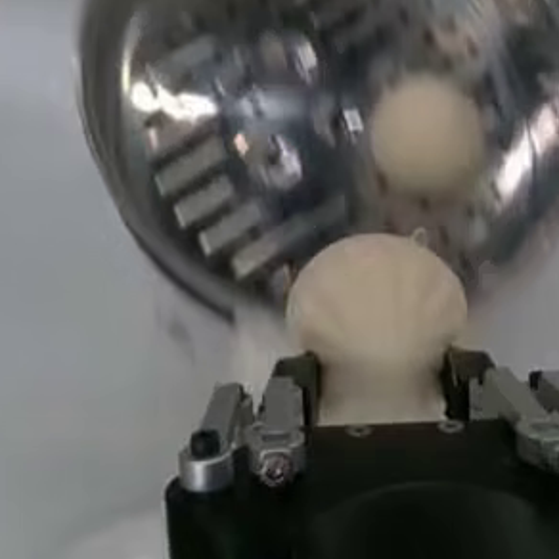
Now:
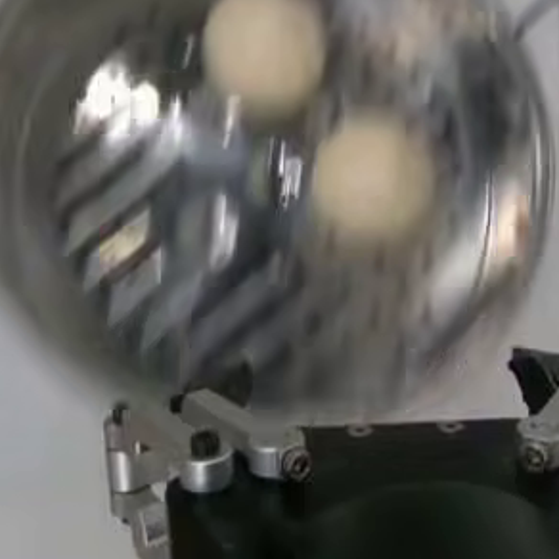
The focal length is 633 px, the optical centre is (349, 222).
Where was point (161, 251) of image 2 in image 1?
[235, 166]
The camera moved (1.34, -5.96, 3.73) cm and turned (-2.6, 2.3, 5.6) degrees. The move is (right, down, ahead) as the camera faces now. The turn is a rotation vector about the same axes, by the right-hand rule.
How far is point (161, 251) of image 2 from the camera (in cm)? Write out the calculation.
In image 1: (235, 166)
Lens distortion: small
Without the rotation = (235, 166) rotated by (2.6, -2.3, -5.6) degrees = (202, 149)
Disparity in y = 149 − 251 = -102 px
Pixels from centre = 149 − 222 = -73 px
Depth = (focal length × move down − pixels from centre × move ahead) / disparity = (633 × (-5.96) − (-73) × 3.73) / (-102) = (-3772.68 − (-272.29)) / (-102) = -3500.39 / (-102) = 34.3 cm
